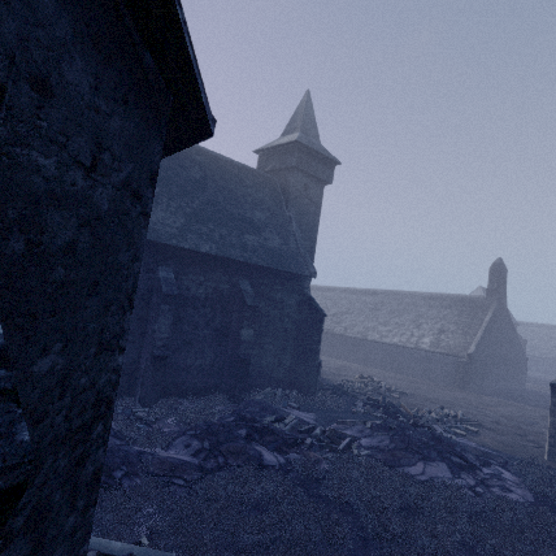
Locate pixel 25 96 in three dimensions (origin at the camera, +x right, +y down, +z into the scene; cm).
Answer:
(-164, -119, 269)

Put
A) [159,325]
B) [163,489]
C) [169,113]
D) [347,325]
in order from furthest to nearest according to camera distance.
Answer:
[347,325], [159,325], [163,489], [169,113]

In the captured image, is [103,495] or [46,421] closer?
[46,421]

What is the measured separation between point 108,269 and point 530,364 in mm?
85970

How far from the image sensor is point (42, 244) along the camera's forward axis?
3162 mm

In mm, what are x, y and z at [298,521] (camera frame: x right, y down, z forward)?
(447, 5232, 9303)

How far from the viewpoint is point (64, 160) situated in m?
3.26

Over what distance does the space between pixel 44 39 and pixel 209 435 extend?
12.7m

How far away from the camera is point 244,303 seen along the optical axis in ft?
67.0

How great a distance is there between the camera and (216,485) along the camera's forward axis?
35.0ft

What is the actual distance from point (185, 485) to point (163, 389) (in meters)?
8.57

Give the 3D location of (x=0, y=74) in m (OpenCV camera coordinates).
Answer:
(-1.65, -1.22, 2.45)

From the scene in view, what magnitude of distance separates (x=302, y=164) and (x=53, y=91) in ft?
79.5

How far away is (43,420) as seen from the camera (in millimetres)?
3613

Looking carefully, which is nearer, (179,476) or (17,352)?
(17,352)

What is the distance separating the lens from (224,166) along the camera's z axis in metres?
24.1

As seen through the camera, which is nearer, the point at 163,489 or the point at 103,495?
the point at 103,495

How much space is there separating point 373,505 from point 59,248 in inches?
414

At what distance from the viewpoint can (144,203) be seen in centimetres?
512

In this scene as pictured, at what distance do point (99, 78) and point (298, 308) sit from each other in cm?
2071

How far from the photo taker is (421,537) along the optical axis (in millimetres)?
9526

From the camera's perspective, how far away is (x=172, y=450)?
12.6 m

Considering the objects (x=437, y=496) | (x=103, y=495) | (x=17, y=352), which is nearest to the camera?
(x=17, y=352)
